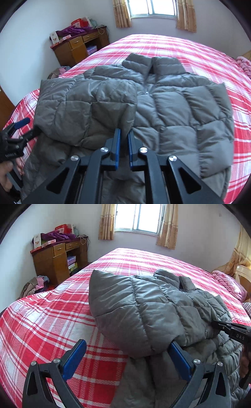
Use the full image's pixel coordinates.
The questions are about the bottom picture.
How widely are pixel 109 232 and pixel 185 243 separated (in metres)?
1.58

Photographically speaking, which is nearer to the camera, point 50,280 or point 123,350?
point 123,350

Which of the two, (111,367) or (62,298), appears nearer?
(111,367)

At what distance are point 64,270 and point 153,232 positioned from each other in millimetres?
1870

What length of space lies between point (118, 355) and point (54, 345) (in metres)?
0.12

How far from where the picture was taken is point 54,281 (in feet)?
3.60

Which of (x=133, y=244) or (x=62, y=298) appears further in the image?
(x=133, y=244)

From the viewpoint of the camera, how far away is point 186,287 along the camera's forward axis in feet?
1.06

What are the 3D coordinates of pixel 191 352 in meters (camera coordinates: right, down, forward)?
(0.107, 0.066, 0.121)

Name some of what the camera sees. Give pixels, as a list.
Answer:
- folded pink blanket (229, 285)

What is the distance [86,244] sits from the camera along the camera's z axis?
1.57 metres

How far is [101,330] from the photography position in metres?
0.14

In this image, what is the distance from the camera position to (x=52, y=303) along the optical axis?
8.63 inches

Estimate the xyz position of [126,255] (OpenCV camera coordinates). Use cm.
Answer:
(-0.4, -46.1, 69.6)

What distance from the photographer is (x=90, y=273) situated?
381mm

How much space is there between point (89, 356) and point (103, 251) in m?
2.20

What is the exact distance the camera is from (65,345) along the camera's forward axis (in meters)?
0.14

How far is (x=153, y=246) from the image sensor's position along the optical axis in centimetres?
162.0
